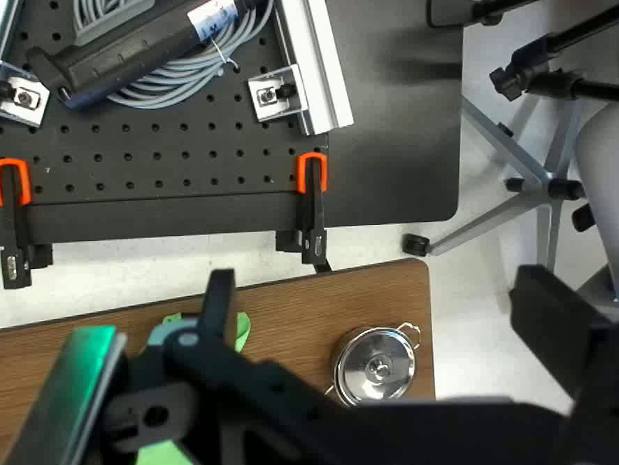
In this image, the depth of the pot at pixel x=379, y=365 is roughly 22.0 inches.
Between pixel x=403, y=216 and pixel x=154, y=77, the one lying at greater depth is pixel x=403, y=216.
Looking through the camera, pixel x=138, y=365 is about 4.4 inches away.
The distance of pixel x=403, y=216 from pixel x=582, y=169 is about 13.6 inches.
The camera's distance to pixel x=261, y=31 comes out to 18.1 inches.
Between pixel x=76, y=344 and pixel x=582, y=169, the one that lies farther from the camera is pixel x=582, y=169.
Relative to the camera, pixel x=34, y=229 sits at a depth of 17.5 inches.
